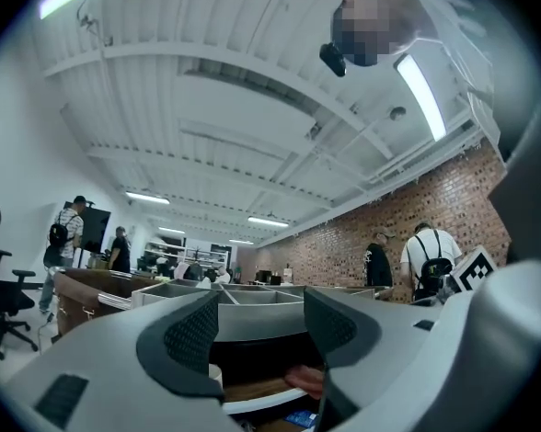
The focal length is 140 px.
### camera to pixel <247, 240> distance pls
I'd estimate 5.01 metres.

### So how much further back is pixel <387, 216> than pixel <183, 131>, then?
That's about 0.74 metres.

### From the camera, how far is pixel <332, 230>?
It's 3.34 metres away.

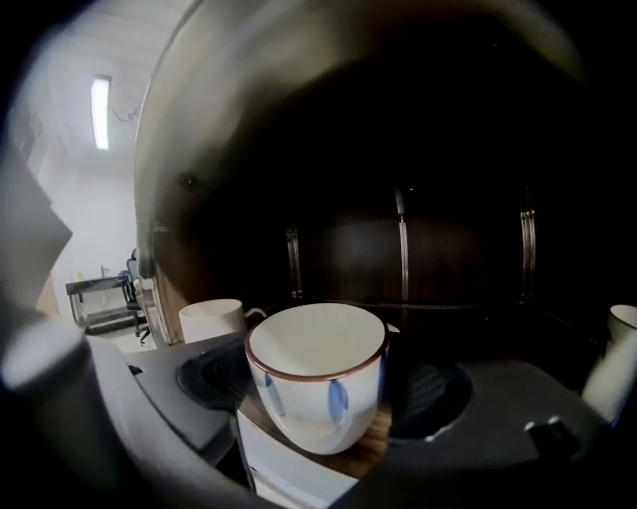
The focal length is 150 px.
### camera to pixel <189, 295> distance pls
I'd estimate 0.25 metres.

### So how much further back is pixel <374, 300> than pixel <220, 331>, then?
That's about 0.27 metres.

### From the camera, how far is pixel <182, 280>?
It's 0.24 metres away.

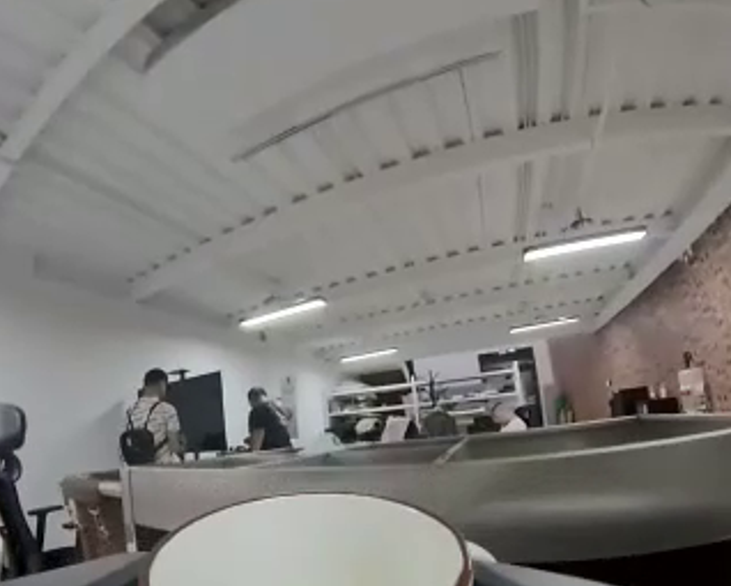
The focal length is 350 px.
### camera to pixel <534, 152> distance pls
I'd estimate 2.37 metres.

### So how much further back is pixel <449, 148> than pixel <424, 93>, then?
That's about 0.49 metres.

### From the camera, how far is pixel <578, 122>?
It's 2.30 metres away.

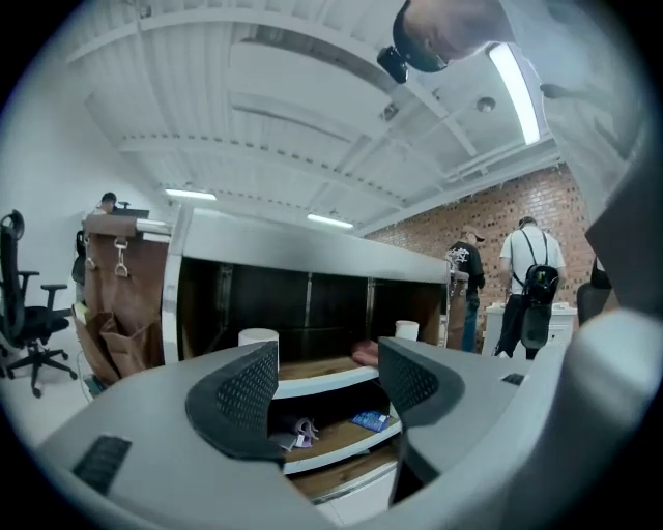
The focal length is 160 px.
### camera to pixel <383, 207> distance pls
I'd estimate 3.42 metres.

### So how much further back is pixel <456, 203> than pixel <257, 134>, then?
That's about 0.50 metres.

### From the camera, how far is pixel <421, 228>?
It's 2.91 metres away.

